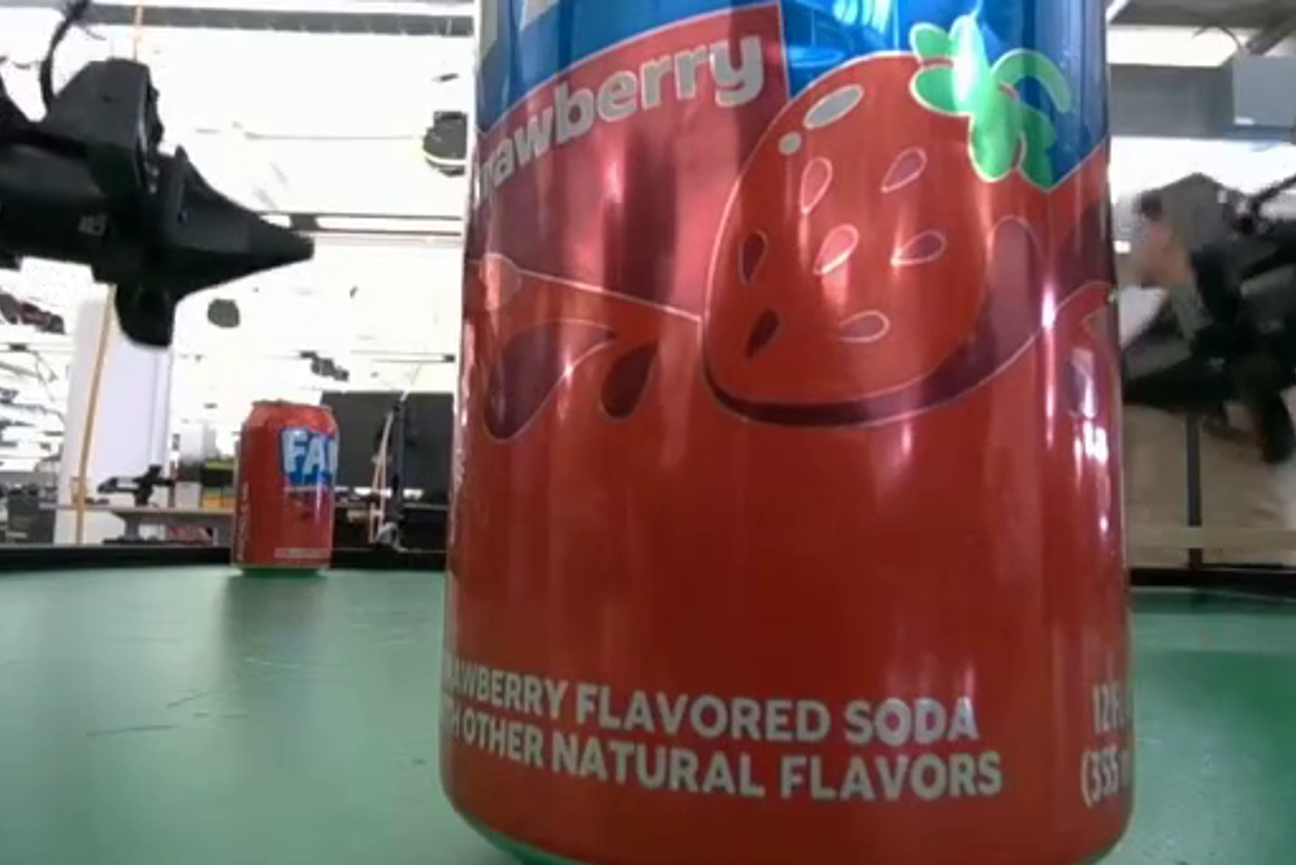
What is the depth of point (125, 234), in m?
0.424
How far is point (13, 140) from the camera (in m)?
0.402
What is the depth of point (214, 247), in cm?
43.4
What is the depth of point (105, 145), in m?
0.353
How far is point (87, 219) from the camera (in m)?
0.404
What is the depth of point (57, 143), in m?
0.413
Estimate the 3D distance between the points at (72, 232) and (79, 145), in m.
0.075
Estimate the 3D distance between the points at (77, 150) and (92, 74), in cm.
3.6
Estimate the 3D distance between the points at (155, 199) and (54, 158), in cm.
4.9
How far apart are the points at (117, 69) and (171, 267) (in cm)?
10.9
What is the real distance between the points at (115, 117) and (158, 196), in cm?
5.9
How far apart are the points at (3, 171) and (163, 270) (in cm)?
7.8
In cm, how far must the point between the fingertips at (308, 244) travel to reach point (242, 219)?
3.6
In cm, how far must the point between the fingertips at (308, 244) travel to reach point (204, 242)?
5.8
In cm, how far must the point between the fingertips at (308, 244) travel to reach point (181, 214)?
6.4
